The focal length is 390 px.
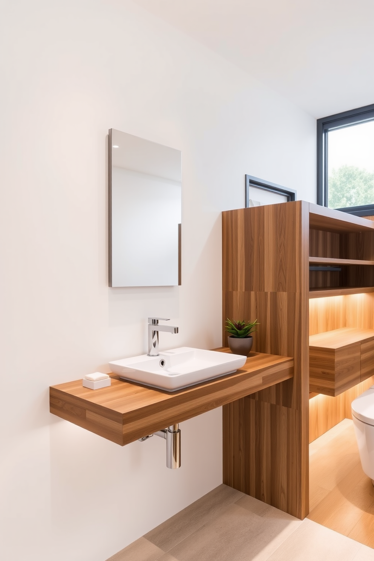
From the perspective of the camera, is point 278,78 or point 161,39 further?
point 278,78

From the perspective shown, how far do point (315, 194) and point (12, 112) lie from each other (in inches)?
108

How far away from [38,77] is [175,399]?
4.52 ft

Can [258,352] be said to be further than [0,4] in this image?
Yes

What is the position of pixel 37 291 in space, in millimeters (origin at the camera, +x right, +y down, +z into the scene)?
(-601, 45, 1583)

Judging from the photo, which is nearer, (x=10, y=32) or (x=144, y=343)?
(x=10, y=32)

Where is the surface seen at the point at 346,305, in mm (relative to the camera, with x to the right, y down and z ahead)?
(1358, 211, 3365)

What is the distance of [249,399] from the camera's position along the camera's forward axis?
7.68ft

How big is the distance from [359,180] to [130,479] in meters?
2.91

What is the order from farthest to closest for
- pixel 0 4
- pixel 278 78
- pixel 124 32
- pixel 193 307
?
pixel 278 78 → pixel 193 307 → pixel 124 32 → pixel 0 4

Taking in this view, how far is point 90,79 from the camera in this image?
1.76 m

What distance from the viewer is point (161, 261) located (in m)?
2.06

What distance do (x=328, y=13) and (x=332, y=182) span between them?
1636mm

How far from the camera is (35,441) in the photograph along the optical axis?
158 cm

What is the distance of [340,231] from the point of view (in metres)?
3.28

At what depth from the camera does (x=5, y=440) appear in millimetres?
1484

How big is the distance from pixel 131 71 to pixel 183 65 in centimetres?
41

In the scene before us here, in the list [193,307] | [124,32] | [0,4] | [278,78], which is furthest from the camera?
[278,78]

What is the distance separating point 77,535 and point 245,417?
1093 mm

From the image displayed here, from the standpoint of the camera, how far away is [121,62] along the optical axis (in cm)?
189

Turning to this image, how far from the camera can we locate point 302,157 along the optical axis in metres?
3.32

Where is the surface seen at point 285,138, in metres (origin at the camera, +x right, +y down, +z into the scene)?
(0.77, -1.11, 3.07)

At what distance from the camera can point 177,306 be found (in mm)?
2186
